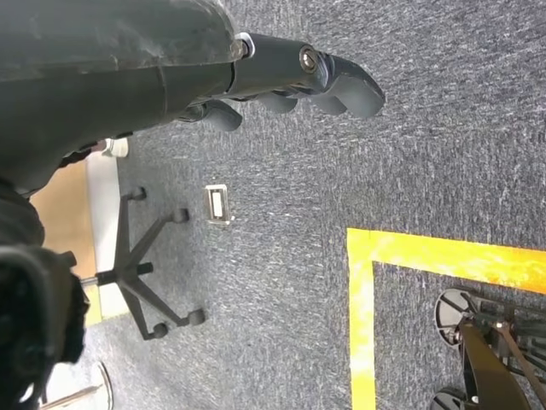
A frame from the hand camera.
I need the actual distance from the spot at (294, 270) to the spot at (442, 25), not the on-screen one. (in centimetres) Roughly is fine. Format: JSON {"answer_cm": 51}
I need the actual distance from the spot at (167, 360) to the spot at (221, 193), not the on-screen one. (in centimetres) Roughly is fine. Format: JSON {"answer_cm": 65}
I need the actual distance from the spot at (239, 185) to the spot at (462, 131), not the on-screen one. (in centimetres) Roughly is fine. Format: JSON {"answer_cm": 49}
What is the depth value of the spot at (167, 360), in centimetres? Roughly is fine. Format: JSON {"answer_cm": 120}
Between the spot at (509, 166) and the spot at (221, 193), which is nearer the lens? Format: JSON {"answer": "spot at (509, 166)"}
How much distance separates the camera from the spot at (462, 131), in centimetres? Roughly is fine. Format: JSON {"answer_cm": 51}
Depth estimate for the spot at (442, 25), please. (in centimetres) Roughly is fine. Format: JSON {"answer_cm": 50}
Estimate the distance between the camera and the spot at (294, 270). (in centimetres) Roughly is fine. Format: JSON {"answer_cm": 77}
